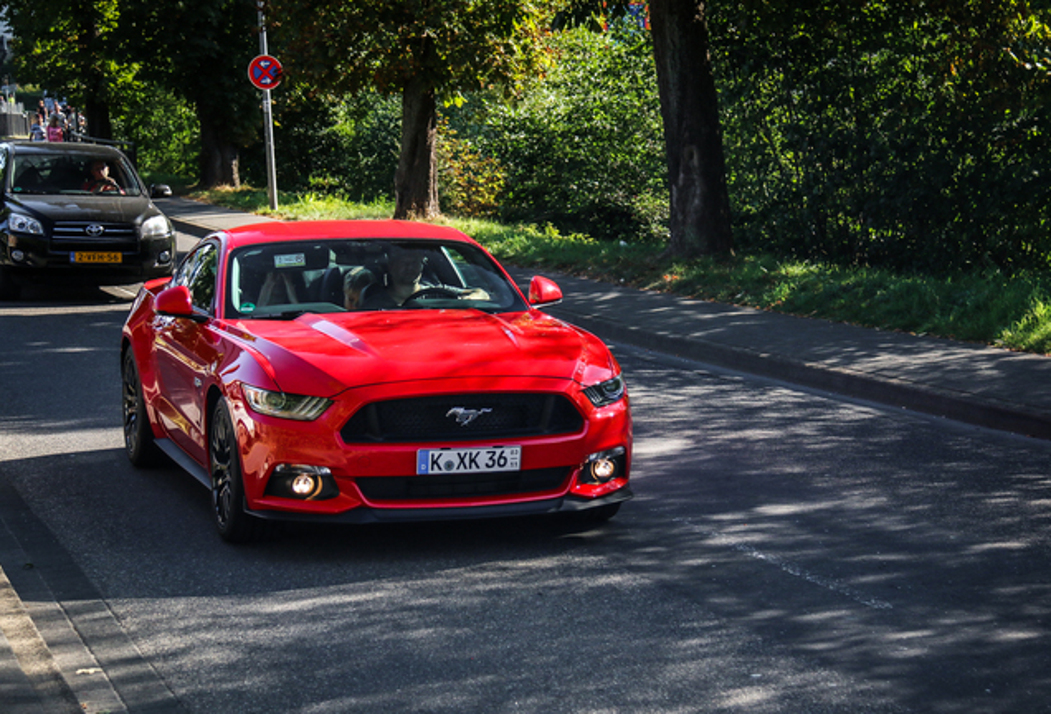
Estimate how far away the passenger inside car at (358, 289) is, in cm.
705.5
